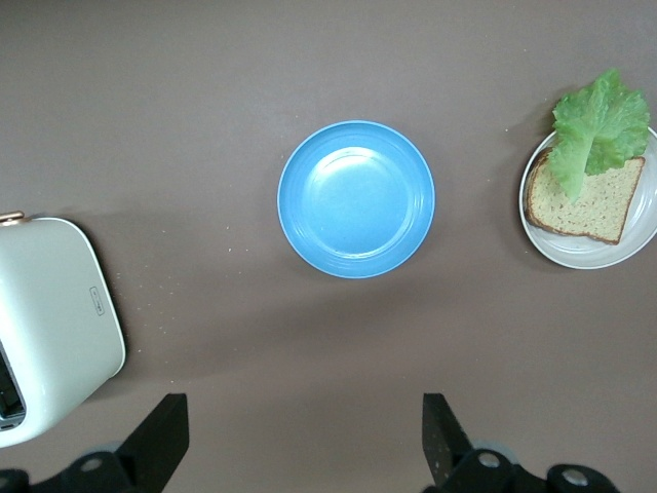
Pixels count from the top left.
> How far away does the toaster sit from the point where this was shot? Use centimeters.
43
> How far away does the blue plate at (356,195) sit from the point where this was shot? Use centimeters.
52
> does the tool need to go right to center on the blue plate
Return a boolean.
True
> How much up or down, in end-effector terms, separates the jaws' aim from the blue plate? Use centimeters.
10 up
